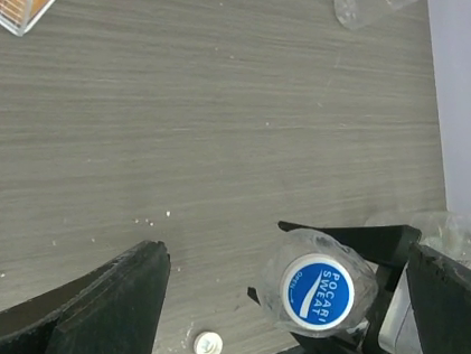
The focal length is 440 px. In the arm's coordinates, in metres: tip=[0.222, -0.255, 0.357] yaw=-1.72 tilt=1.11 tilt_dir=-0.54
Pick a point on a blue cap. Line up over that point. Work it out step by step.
Blue cap: pixel (316, 283)
Going straight down, the gripper lands at: (70, 249)
Offset right in the image ≈ 0.026 m
Offset up in the image ≈ -0.011 m
Image right, in the arm's axes = (cos(yaw), sin(yaw)) = (cos(-1.72), sin(-1.72)) = (-0.149, -0.989)
Image up, in the arm's axes = (-sin(yaw), cos(yaw)) = (0.989, -0.149)
Move = offset right × image right + offset up × image up = 0.026 × (-0.149, -0.989) + (-0.011) × (0.989, -0.149) = (-0.015, -0.024) m
Target = tip + move = (0.222, -0.255) + (-0.015, -0.024) = (0.207, -0.279) m
Distance to move = √((-0.015)² + (-0.024)²) = 0.028 m
Lined up already (within 0.02 m)? 0.028 ≥ 0.02, so no
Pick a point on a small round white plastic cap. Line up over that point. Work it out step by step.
Small round white plastic cap: pixel (209, 344)
Going straight down, the gripper lands at: (70, 249)
Offset right in the image ≈ 0.146 m
Offset up in the image ≈ -0.106 m
Image right, in the arm's axes = (cos(yaw), sin(yaw)) = (cos(-1.72), sin(-1.72)) = (-0.149, -0.989)
Image up, in the arm's axes = (-sin(yaw), cos(yaw)) = (0.989, -0.149)
Move = offset right × image right + offset up × image up = 0.146 × (-0.149, -0.989) + (-0.106) × (0.989, -0.149) = (-0.127, -0.129) m
Target = tip + move = (0.222, -0.255) + (-0.127, -0.129) = (0.095, -0.384) m
Distance to move = √((-0.127)² + (-0.129)²) = 0.181 m
Lined up already (within 0.02 m)? 0.181 ≥ 0.02, so no
